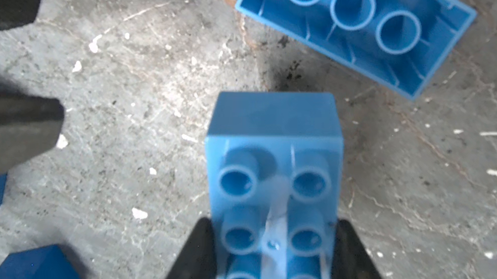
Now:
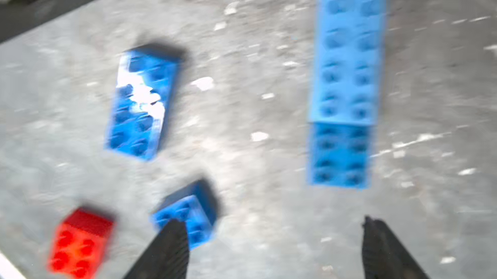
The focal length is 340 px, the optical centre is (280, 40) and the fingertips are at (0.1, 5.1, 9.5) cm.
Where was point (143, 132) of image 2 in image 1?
out of view
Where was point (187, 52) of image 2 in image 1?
[23, 93]
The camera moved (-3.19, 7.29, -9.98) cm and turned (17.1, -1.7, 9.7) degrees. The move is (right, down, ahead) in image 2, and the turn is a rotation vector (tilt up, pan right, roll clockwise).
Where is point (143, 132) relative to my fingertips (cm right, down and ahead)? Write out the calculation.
Same point in image 1: out of view, so can't triangulate
Estimated depth ≈ 21.7 cm
Right of the camera ≈ -8.7 cm
Down from the camera ≈ 5.5 cm
From the fingertips = (right, down, depth) − fingertips = (-8.7, 5.5, 21.7) − (0.1, 5.1, 9.5) = (-8.8, 0.4, 12.2) cm
Between the fingers? no
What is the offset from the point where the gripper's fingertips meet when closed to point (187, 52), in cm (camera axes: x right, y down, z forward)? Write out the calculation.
Same point in image 1: (23, 93)
Lens distortion: small
Without the rotation = (23, 93) rotated by (-17.1, 1.7, -9.7) degrees = (32, 251)
Disparity in y = 251 − 52 = 199 px
Pixels from centre = 251 − 40 = 211 px
Depth = (focal length × move down − pixels from centre × move ahead) / disparity = (340 × 7.29 − 211 × (-9.98)) / 199 = (2478.6 − (-2105.78)) / 199 = 4584.38 / 199 = 23.0 cm
Right of the camera = (x − centre x) × depth / focal length = (187 − 280) × 23.0 / 340 = -6.3 cm
Down from the camera = (y − centre y) × depth / focal length = (52 − 40) × 23.0 / 340 = 0.8 cm
From the fingertips = (right, down, depth) − fingertips = (-6.3, 0.8, 23.0) − (0.1, 5.1, 9.5) = (-6.4, -4.3, 13.5) cm
Between the fingers? no
